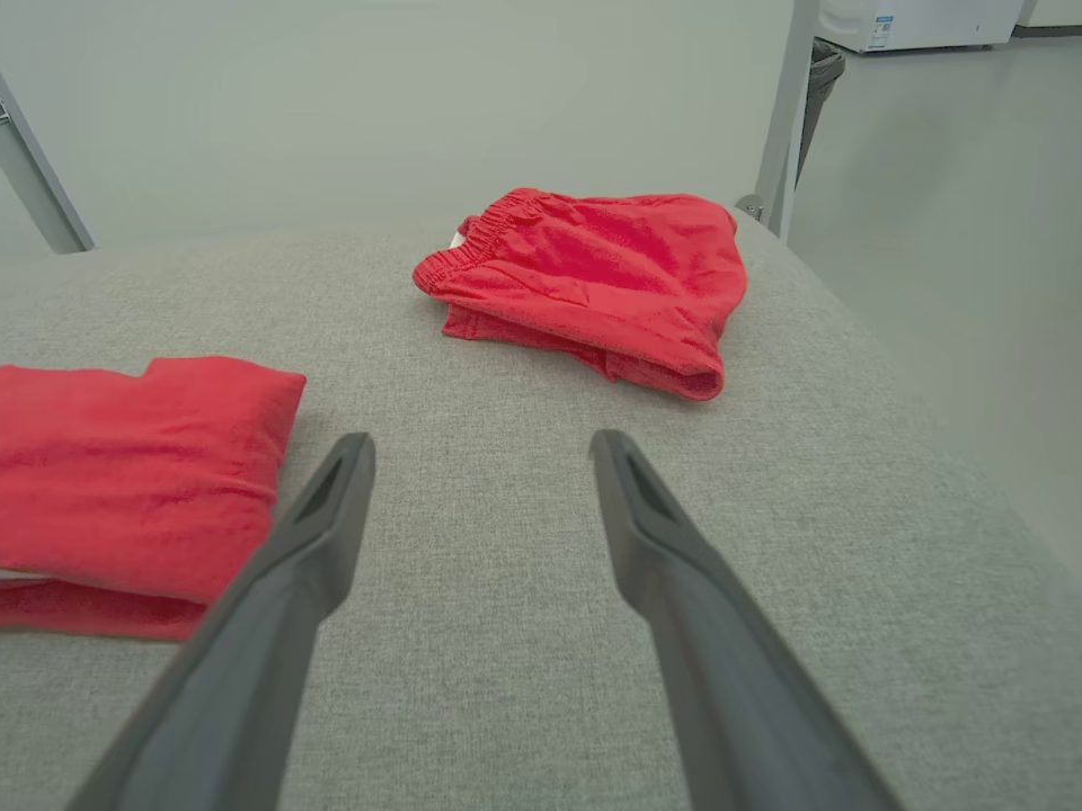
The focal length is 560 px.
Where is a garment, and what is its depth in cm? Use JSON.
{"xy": [621, 311], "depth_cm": 25.7}
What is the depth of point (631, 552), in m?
0.084
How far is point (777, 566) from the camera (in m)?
0.198
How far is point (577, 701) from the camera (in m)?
0.175
